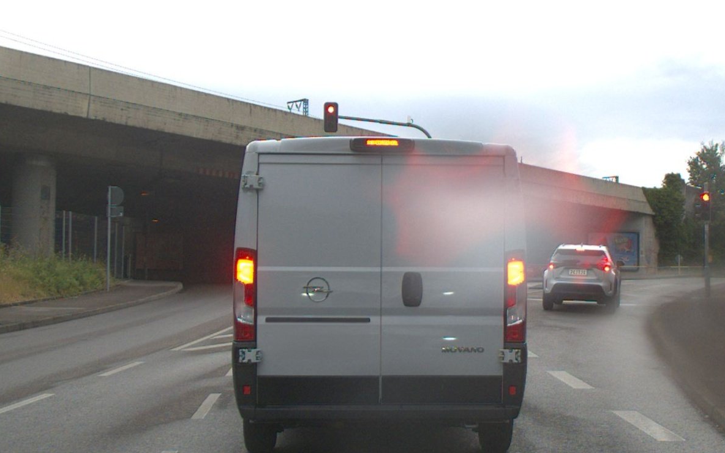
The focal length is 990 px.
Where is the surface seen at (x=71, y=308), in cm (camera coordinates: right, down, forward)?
(-683, 183, 2358)

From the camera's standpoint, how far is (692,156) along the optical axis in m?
78.8

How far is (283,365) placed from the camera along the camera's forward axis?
663cm

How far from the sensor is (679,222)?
241 ft

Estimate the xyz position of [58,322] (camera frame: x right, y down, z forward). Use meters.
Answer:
(-6.37, 1.92, 21.07)

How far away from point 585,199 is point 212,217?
25147 millimetres

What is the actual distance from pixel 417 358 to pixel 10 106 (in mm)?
30255

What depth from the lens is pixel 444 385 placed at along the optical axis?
6.63 m

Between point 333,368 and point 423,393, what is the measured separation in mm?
626

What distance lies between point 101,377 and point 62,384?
78 centimetres

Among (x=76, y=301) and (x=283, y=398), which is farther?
(x=76, y=301)

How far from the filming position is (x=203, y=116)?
3912cm

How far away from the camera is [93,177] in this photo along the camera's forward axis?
46.0 metres

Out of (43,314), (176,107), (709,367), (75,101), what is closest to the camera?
(709,367)

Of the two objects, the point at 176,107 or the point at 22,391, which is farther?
the point at 176,107

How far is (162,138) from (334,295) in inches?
1332

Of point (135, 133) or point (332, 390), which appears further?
point (135, 133)

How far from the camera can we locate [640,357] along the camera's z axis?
45.1ft

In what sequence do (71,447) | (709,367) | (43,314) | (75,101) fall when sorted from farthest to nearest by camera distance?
1. (75,101)
2. (43,314)
3. (709,367)
4. (71,447)

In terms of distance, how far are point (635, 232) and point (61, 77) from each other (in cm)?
4788

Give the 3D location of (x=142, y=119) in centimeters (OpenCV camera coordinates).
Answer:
(-809, -376, 3697)

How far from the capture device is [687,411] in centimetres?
937

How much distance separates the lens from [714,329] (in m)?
16.6
